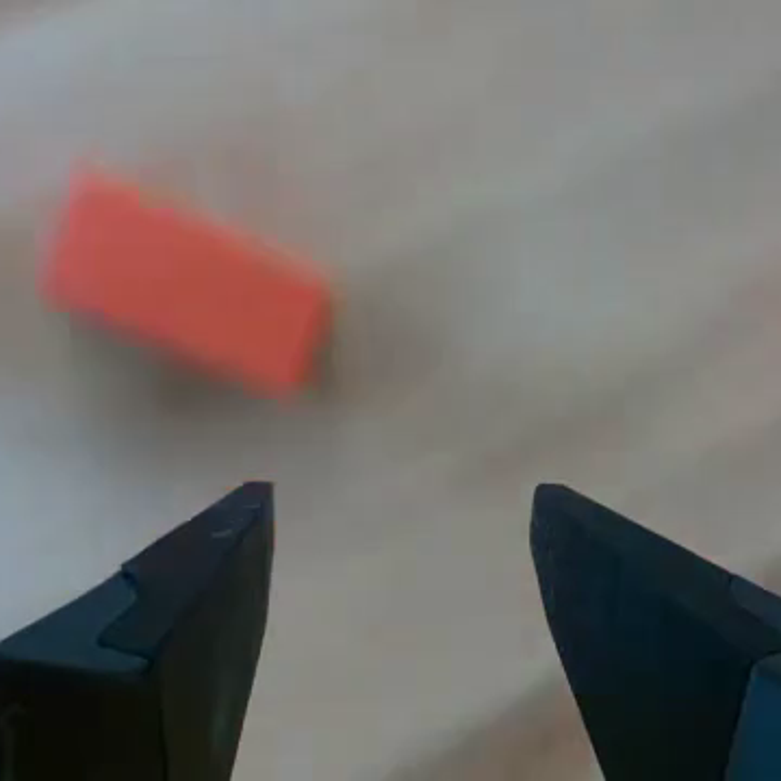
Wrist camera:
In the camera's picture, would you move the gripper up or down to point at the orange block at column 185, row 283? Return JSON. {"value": "up"}
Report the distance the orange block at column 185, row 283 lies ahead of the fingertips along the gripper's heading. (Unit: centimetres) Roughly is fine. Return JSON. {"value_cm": 6}
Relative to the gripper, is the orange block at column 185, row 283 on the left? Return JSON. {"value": true}
